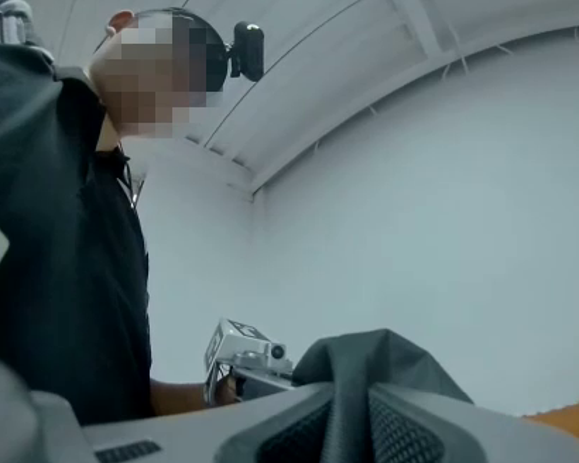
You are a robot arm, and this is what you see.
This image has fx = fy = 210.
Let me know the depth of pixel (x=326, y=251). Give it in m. 1.283 m
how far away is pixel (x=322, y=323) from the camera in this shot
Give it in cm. 114.2 cm
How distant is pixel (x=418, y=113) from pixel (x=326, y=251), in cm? 104.8 cm
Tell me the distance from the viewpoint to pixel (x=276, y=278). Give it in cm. 156.4 cm
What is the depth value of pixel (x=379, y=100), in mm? 1393 mm
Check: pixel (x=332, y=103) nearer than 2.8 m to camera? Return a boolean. true
